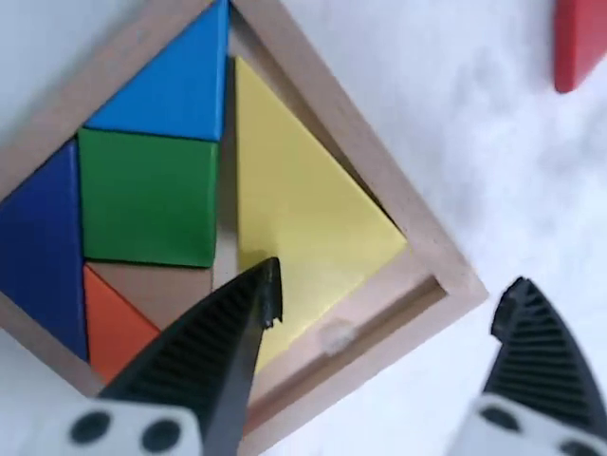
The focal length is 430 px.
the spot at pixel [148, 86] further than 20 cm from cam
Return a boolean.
False

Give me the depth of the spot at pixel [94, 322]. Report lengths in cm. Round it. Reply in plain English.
About 13 cm.

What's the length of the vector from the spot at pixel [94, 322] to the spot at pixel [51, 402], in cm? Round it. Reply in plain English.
It's about 4 cm.

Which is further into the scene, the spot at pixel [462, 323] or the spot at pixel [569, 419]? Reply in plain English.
The more distant is the spot at pixel [462, 323].

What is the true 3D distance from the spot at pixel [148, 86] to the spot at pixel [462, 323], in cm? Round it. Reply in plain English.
I'd say 12 cm.

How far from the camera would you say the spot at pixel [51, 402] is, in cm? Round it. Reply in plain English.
I'd estimate 14 cm.

